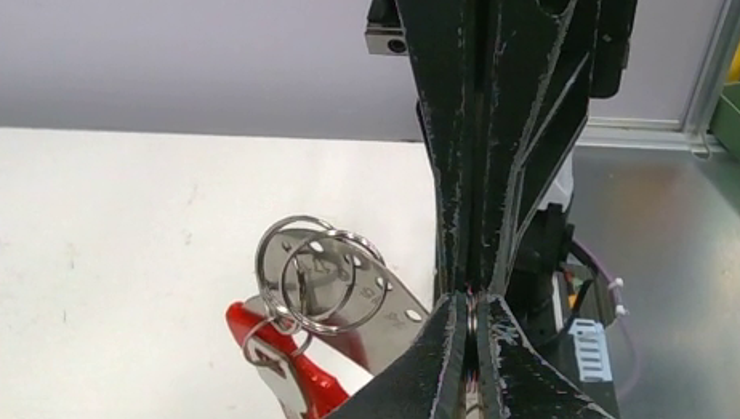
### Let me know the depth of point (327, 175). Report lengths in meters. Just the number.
0.821

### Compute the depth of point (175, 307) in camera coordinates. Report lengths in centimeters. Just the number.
69.2

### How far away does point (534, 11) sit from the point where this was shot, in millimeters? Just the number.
135

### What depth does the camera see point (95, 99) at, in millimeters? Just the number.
918

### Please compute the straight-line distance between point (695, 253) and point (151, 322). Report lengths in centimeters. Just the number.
55.5

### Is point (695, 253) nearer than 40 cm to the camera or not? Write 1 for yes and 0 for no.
0

